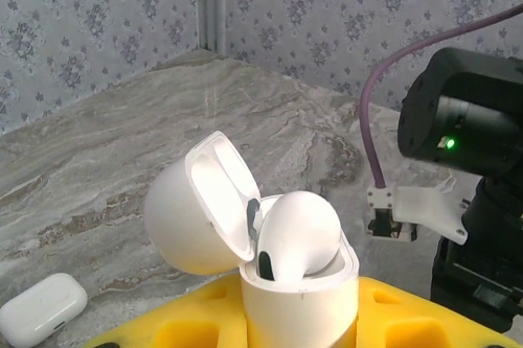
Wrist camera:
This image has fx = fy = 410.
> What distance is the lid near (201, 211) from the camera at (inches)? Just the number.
2.7
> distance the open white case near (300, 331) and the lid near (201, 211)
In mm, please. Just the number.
25
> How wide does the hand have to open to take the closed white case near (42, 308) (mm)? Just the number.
39
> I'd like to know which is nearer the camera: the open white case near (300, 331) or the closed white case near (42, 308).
open white case
